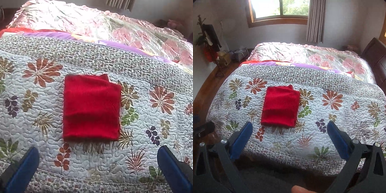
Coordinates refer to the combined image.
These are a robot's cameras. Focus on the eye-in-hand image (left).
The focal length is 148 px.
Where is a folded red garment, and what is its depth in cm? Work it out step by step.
Pixel: (91, 108)
Endpoints: (63, 107), (120, 107)
Size in pixels = 120 − 63 = 57 px
Real size ≈ 23.3 cm
Distance from the camera = focal length × real size ÷ size in pixels = 148 × 23.3 ÷ 57 = 60.5 cm
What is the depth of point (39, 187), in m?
0.440
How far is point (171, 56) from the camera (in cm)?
116.2
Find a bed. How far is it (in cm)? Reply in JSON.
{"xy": [146, 130], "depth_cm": 61.4}
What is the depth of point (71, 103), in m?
0.569
